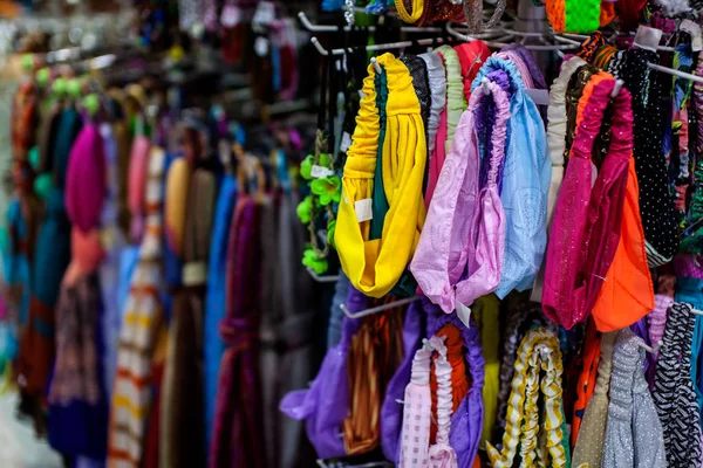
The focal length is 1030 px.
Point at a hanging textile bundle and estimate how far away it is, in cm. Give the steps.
Position in the image: (587, 208)
Opposite edges: (568, 328), (611, 75)
Apparent size = sqrt((611 - 568)^2 + (328 - 75)^2) = 257 px
Real size ≈ 24.2 cm
Depth = focal length * real size / apparent size = 1030 * 24.2 / 257 = 97.0 cm
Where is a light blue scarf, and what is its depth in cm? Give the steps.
Position in the image: (523, 183)
Opposite edges: (513, 63), (527, 288)
Apparent size = sqrt((527 - 513)^2 + (288 - 63)^2) = 225 px
Real size ≈ 21.6 cm
Depth = focal length * real size / apparent size = 1030 * 21.6 / 225 = 98.9 cm
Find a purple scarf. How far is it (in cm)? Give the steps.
Position in the image: (328, 391)
Opposite edges: (318, 455), (355, 289)
Apparent size = sqrt((355 - 318)^2 + (455 - 289)^2) = 170 px
Real size ≈ 20.1 cm
Depth = focal length * real size / apparent size = 1030 * 20.1 / 170 = 121.8 cm
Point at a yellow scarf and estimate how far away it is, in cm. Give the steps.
Position in the image: (396, 185)
Opposite edges: (370, 295), (396, 59)
Apparent size = sqrt((396 - 370)^2 + (295 - 59)^2) = 237 px
Real size ≈ 23.8 cm
Depth = focal length * real size / apparent size = 1030 * 23.8 / 237 = 103.4 cm
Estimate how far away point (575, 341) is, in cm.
111.8
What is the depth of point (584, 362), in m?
1.08
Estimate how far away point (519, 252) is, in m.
0.98
